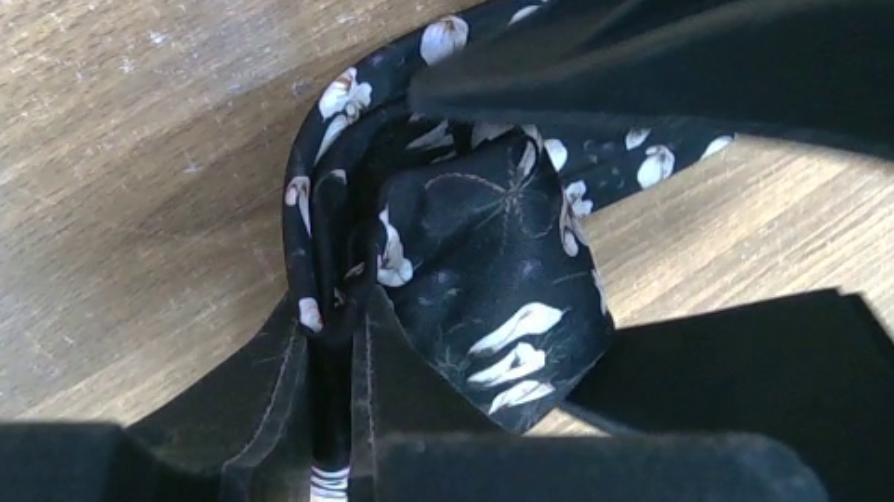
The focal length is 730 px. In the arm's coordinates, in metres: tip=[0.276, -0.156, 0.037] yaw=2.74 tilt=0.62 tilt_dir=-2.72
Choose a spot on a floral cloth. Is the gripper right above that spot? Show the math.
Floral cloth: at (460, 216)
Where the gripper would land: (300, 252)
Gap right in the picture ~ 0.021 m
Gap up in the picture ~ 0.020 m
Picture right, in the arm's axes = (cos(yaw), sin(yaw)) = (cos(2.74), sin(2.74)) = (-0.920, 0.391)
Picture up, in the arm's axes = (-sin(yaw), cos(yaw)) = (-0.391, -0.920)
Move = gap right * picture right + gap up * picture up = 0.021 * (-0.920, 0.391) + 0.020 * (-0.391, -0.920) = (-0.027, -0.010) m
Goal = tip + move = (0.276, -0.156) + (-0.027, -0.010) = (0.249, -0.166) m
Distance to move = sqrt((-0.027)**2 + (-0.010)**2) = 0.029 m
Lined up (within 0.02 m)? 0.029 >= 0.02, so no
